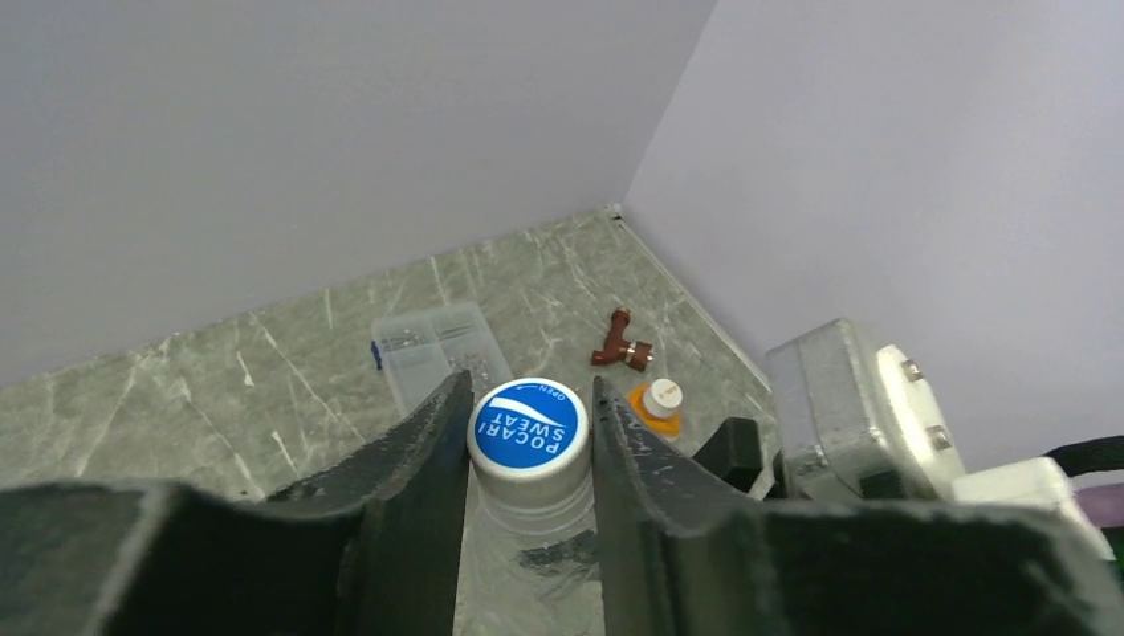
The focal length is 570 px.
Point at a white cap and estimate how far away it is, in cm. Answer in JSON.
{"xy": [528, 423], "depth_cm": 13.3}
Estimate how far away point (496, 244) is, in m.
0.859
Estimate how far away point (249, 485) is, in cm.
55.5
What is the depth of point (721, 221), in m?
0.869
